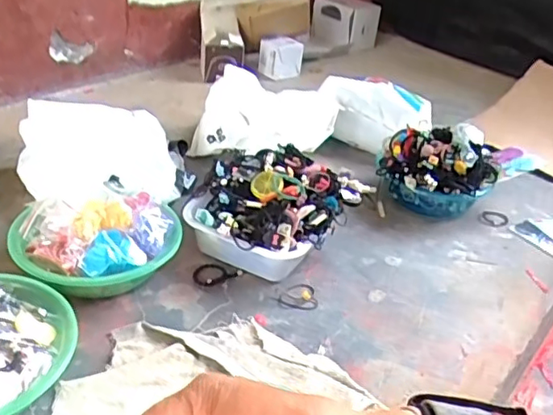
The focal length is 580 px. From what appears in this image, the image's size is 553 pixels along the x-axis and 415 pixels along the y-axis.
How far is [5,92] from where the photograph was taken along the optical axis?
4.615 ft

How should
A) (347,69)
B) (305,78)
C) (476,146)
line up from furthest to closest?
(347,69) → (305,78) → (476,146)

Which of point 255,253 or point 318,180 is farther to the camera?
point 318,180

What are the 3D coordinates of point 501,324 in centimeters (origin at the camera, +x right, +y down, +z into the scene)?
(34.5, 17.8, 89.2)

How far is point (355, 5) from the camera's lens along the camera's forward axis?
2.07 metres

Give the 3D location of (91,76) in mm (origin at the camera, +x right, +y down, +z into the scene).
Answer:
(-511, -362, 1608)

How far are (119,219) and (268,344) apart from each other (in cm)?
27.4

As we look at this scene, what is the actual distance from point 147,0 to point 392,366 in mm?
1320

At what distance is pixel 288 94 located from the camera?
4.410ft

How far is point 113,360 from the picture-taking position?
0.74m

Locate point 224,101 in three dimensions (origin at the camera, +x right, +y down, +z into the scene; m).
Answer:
(-0.109, -0.223, 1.222)

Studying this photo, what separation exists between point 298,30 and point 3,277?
154.6cm

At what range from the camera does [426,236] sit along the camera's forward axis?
1.07 m

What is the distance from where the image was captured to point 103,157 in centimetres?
108.2

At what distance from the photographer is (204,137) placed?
126.0 cm

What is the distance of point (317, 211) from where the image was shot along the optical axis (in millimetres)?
907

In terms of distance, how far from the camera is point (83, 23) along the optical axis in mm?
1513

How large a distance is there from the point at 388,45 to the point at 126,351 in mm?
1873

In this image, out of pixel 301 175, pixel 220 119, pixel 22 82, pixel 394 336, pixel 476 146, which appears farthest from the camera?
pixel 22 82

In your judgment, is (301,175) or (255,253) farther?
(301,175)

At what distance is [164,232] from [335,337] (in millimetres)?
289

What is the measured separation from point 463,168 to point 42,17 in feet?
3.44

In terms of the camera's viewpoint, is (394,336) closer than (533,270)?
Yes
